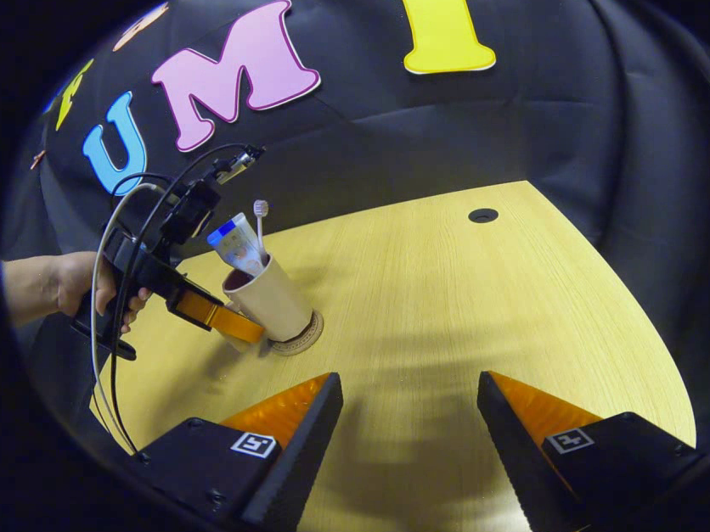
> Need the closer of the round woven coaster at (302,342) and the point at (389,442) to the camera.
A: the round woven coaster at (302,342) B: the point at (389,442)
B
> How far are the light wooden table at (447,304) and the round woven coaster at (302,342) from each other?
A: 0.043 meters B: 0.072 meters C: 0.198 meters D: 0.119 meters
C
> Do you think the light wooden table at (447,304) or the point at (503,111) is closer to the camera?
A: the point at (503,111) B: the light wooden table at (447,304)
B
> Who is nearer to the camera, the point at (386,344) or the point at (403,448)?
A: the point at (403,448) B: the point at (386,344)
A
